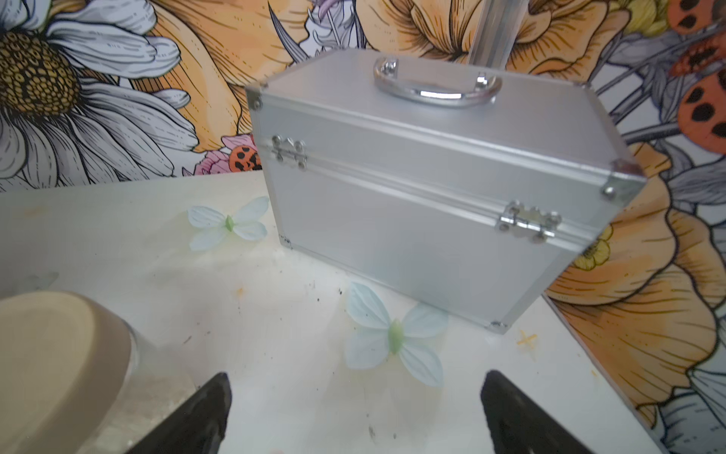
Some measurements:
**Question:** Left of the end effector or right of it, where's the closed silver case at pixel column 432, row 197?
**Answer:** The answer is right.

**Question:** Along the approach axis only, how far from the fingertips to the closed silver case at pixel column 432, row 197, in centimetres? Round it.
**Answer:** 11 cm from the fingertips.

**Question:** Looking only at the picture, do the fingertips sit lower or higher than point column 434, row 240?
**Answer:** The fingertips are lower in the picture.

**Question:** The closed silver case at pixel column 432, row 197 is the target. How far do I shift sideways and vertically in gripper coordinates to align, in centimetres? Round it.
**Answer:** It's 5 cm right and 3 cm up in the gripper's frame.

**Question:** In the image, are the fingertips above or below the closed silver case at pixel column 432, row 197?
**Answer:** The fingertips appear below the closed silver case at pixel column 432, row 197 in the image.

